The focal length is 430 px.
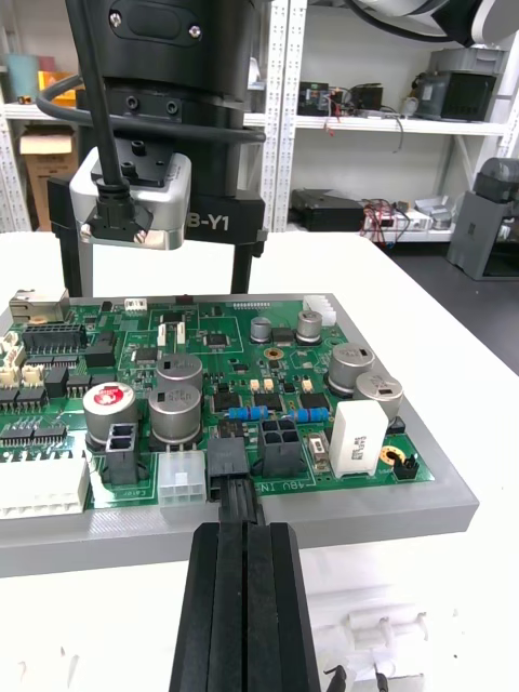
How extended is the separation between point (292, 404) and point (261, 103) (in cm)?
243.8

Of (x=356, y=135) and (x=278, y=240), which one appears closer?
(x=278, y=240)

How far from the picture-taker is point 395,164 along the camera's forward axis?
2.70 m

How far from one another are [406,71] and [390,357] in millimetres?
2837

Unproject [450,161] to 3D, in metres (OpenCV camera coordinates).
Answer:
(1.288, -1.214, 2.788)

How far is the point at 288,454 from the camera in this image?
13.4 cm

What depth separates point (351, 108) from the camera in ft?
8.19

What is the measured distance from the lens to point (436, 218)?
2601 mm

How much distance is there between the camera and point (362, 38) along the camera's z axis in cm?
245.4

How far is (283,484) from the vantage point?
13.5 cm

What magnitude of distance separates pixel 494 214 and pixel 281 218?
3.687 ft

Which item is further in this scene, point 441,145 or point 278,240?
point 441,145

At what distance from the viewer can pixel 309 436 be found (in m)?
0.16

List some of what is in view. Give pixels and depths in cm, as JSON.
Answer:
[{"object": "black multi-pin socket", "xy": [279, 443], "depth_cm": 13.4}, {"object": "white socket", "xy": [181, 476], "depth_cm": 12.8}]

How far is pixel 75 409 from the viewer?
163 mm

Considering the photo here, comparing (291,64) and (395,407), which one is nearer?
(395,407)

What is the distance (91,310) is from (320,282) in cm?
46.6

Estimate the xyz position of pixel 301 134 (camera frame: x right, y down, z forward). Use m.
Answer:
(0.264, -1.229, 2.469)
